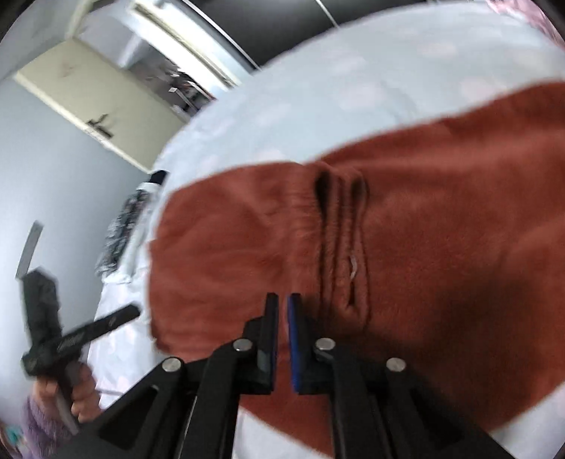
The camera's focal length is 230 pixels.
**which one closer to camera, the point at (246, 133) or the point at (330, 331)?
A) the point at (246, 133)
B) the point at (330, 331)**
B

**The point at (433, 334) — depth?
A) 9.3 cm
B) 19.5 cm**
A

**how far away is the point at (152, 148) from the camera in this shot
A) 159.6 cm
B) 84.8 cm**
A

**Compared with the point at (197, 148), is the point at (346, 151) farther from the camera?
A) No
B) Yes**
A

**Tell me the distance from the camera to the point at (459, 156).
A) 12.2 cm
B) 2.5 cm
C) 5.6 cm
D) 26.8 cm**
A

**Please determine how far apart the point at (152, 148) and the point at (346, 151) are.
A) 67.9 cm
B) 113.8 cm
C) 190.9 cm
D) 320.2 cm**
C

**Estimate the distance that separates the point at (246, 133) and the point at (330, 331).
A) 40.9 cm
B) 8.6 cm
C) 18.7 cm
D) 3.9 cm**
A

